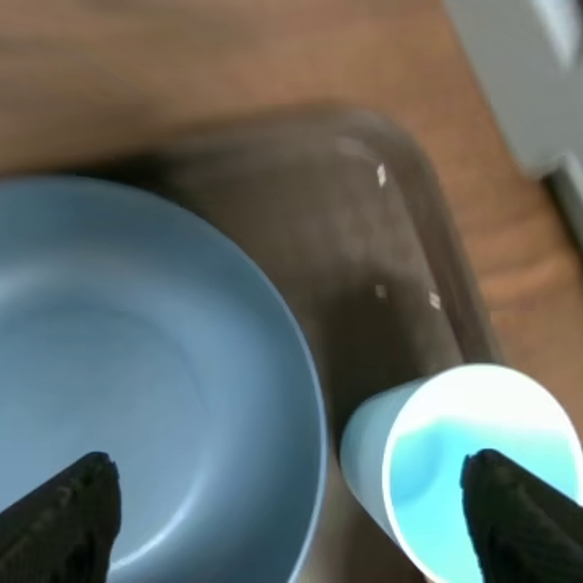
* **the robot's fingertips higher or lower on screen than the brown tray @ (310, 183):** lower
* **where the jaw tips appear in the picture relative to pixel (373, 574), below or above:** above
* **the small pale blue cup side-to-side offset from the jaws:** 8.1 cm to the right
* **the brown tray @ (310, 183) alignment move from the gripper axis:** 1.2 cm to the right / 0.1 cm up
